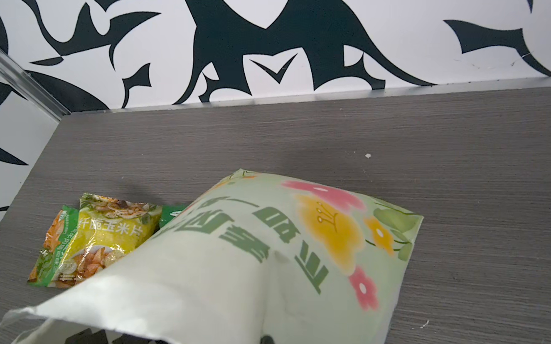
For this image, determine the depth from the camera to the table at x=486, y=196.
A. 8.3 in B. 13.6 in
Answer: B
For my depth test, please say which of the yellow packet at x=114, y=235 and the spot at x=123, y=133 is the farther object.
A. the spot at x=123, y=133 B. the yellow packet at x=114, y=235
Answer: A
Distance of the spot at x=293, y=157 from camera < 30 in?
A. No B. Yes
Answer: B
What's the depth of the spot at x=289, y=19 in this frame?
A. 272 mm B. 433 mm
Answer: B
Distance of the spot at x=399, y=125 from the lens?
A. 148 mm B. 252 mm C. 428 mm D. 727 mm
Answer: C
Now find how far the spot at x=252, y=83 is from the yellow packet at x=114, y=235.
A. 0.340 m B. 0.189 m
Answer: A
